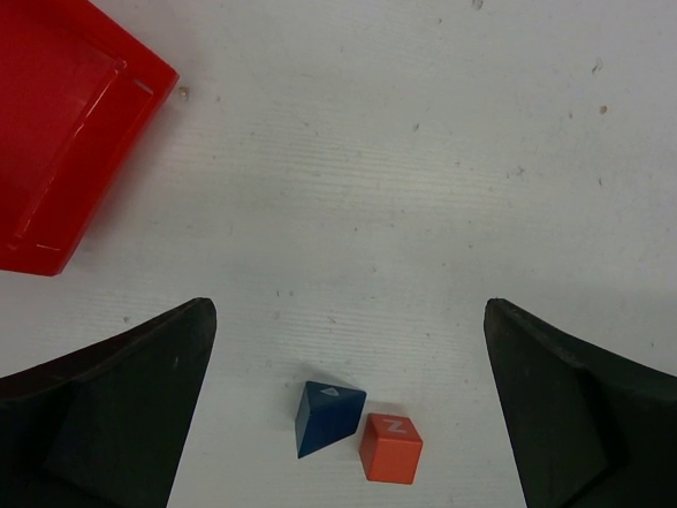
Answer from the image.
How far must the jaws travel forward to reach the level of the red plastic bin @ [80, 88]?
5 in
gripper has to go right for the red plastic bin? (Y/N)
N
How long is a straight line from the fingertips to the orange-red block?
6 in
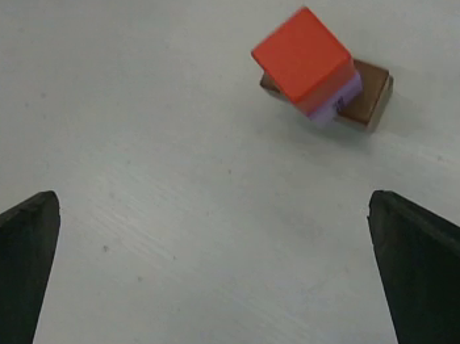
How far must the jaws travel forward to reach the level of the brown block?
3 in
gripper has to go right for the brown block? (Y/N)
Y
